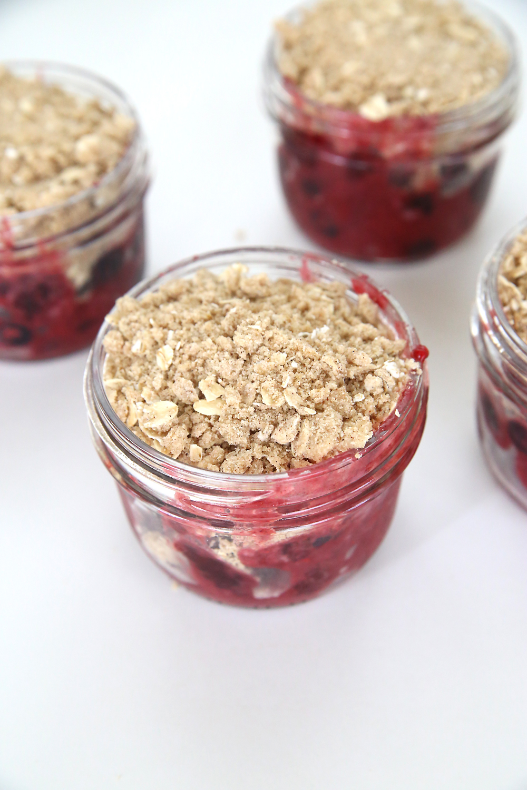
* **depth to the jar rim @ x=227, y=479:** 26 centimetres.
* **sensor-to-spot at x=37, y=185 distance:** 34 centimetres.
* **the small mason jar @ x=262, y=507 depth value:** 26 centimetres.
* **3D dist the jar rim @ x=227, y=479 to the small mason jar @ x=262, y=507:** 1 centimetre.
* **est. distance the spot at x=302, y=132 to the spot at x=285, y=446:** 13 centimetres.
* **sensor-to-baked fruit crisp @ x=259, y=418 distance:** 27 centimetres.
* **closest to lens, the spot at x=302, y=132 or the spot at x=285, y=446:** The spot at x=285, y=446.
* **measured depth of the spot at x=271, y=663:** 30 centimetres.
